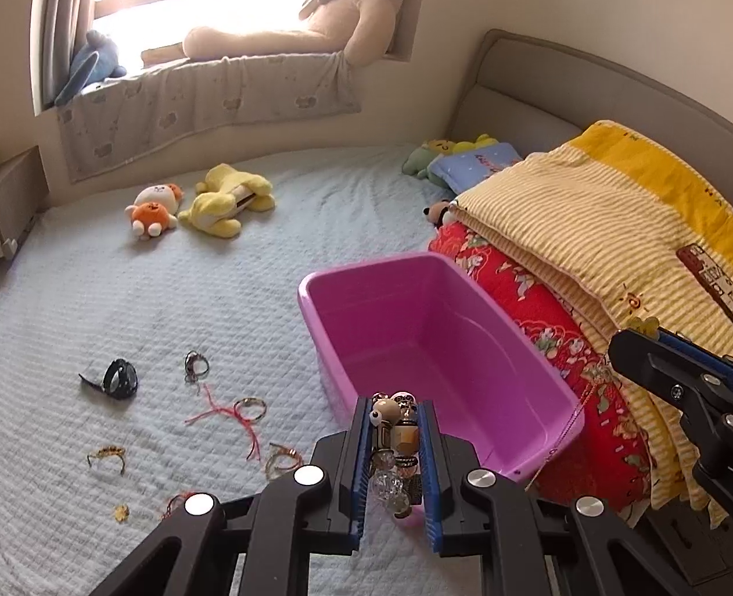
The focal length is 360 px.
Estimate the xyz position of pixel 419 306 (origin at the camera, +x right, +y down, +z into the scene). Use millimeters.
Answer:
(91, 14, 610)

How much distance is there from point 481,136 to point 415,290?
0.904 metres

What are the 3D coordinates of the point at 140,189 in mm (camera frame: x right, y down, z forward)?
(-795, -387, 1024)

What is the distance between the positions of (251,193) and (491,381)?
0.775m

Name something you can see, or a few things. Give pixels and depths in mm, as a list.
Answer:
- black watch (118, 379): 514 mm
- pale blue quilted bed (104, 291): 661 mm

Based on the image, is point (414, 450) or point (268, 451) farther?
point (268, 451)

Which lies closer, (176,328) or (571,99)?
(176,328)

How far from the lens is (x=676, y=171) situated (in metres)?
0.467

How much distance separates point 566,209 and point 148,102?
49.91 inches

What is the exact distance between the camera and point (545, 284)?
48.5 centimetres

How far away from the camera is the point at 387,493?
0.102m

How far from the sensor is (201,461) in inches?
17.28

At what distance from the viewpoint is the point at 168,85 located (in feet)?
3.004

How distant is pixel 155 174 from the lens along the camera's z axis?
109.2 centimetres

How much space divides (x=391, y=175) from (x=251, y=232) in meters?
0.578

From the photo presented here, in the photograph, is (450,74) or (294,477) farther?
(450,74)

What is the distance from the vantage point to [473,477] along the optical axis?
0.075 m

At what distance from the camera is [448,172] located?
1075 millimetres
